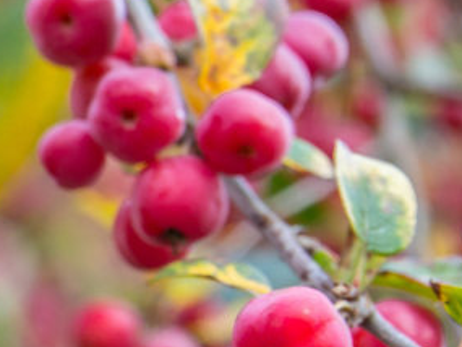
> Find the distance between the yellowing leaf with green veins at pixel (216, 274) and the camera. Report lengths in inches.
I'd say 13.6 inches.
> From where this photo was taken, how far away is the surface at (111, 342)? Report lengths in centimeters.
It's about 48.0 centimeters away.
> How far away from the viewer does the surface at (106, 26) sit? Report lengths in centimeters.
36.4 centimeters.
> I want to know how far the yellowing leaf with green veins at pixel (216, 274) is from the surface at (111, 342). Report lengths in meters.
Somewhere around 0.143 meters.
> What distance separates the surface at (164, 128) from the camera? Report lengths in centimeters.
Its depth is about 34.8 centimeters.
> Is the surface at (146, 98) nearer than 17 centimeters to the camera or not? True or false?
false
